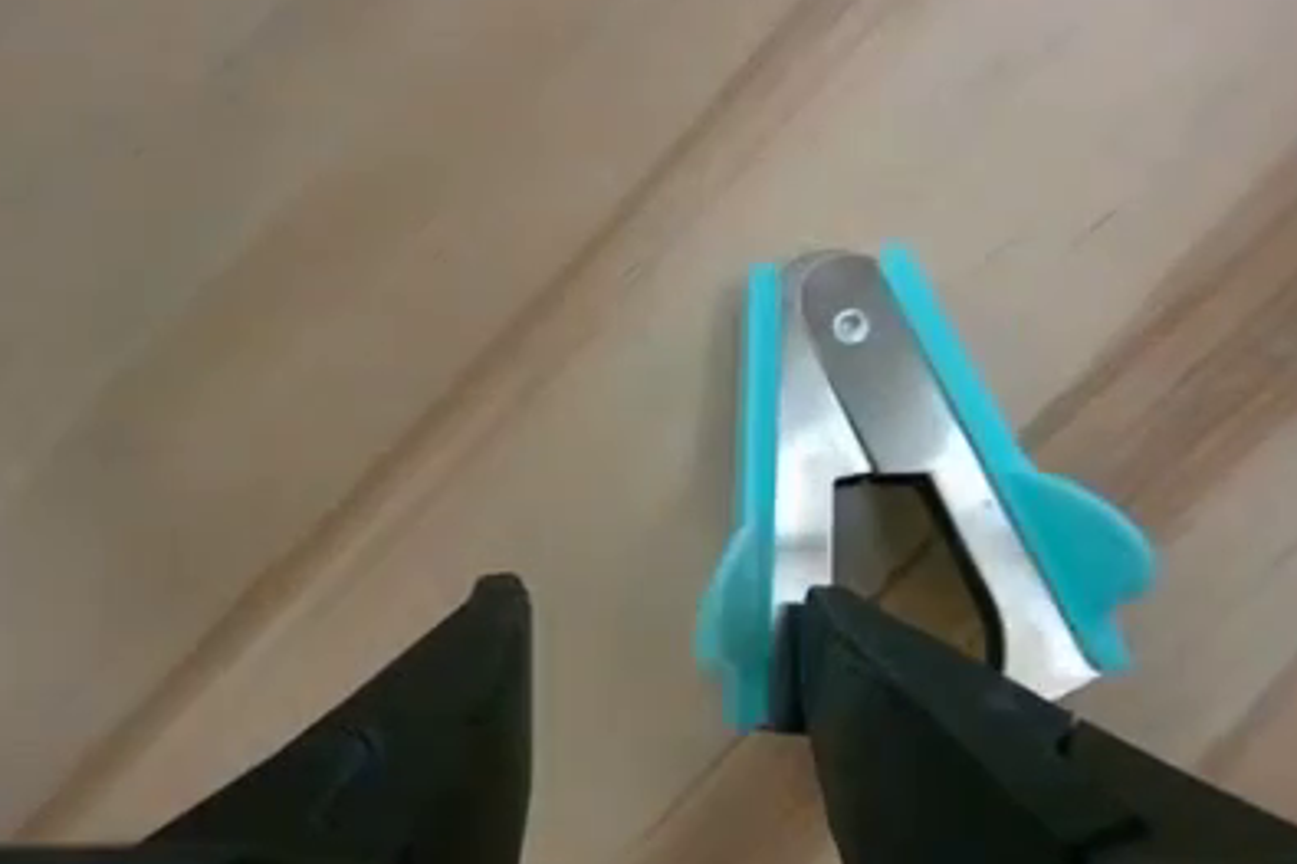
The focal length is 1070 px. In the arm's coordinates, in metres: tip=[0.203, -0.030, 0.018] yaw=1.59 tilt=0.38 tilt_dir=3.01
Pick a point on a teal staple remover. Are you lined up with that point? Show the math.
Teal staple remover: pixel (861, 372)
Where the gripper would land: (635, 594)
Error right in the image: about 0.025 m
Error up in the image: about 0.028 m
Image right, in the arm's axes = (cos(yaw), sin(yaw)) = (cos(1.59), sin(1.59)) = (-0.019, 1.000)
Image up, in the arm's axes = (-sin(yaw), cos(yaw)) = (-1.000, -0.019)
Move = error right * image right + error up * image up = 0.025 * (-0.019, 1.000) + 0.028 * (-1.000, -0.019) = (-0.028, 0.024) m
New position = tip + move = (0.203, -0.030) + (-0.028, 0.024) = (0.175, -0.006) m
Length of the move = sqrt((-0.028)^2 + 0.024^2) = 0.037 m
Lined up (within 0.02 m)? 0.037 >= 0.02, so no
